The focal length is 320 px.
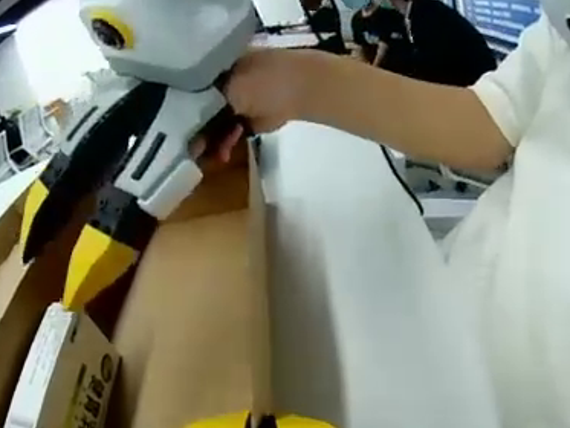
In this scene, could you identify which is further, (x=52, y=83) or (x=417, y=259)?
(x=52, y=83)

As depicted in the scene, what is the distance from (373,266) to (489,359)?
0.116 m

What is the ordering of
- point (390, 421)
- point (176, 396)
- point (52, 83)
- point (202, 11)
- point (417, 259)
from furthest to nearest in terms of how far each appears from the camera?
point (52, 83), point (417, 259), point (176, 396), point (390, 421), point (202, 11)

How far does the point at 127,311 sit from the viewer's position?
9.27 inches

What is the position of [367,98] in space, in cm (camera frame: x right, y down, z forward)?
(6.3, -8.9, 22.8)

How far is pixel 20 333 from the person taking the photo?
0.136 metres

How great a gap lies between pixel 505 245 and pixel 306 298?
161 mm

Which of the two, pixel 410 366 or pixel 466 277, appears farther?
pixel 466 277

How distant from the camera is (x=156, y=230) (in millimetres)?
325

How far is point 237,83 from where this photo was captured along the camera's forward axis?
16.3 centimetres

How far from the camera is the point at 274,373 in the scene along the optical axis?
18.1 centimetres

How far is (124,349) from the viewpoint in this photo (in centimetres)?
20.4

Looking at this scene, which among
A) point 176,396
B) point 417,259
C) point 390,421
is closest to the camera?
point 390,421

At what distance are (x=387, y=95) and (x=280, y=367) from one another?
21.4 cm

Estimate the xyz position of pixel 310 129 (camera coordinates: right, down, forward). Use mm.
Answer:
(43, -137, 502)

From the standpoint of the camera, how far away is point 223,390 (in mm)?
170

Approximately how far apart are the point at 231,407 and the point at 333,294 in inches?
4.32

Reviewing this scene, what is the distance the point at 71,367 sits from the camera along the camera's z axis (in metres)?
0.138

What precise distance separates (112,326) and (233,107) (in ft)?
0.642

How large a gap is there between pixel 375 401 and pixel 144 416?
0.474 ft

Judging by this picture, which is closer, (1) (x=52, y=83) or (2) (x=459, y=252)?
(2) (x=459, y=252)

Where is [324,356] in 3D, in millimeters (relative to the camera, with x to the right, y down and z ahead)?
(27, 89, 187)

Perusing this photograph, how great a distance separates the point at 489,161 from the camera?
279 mm
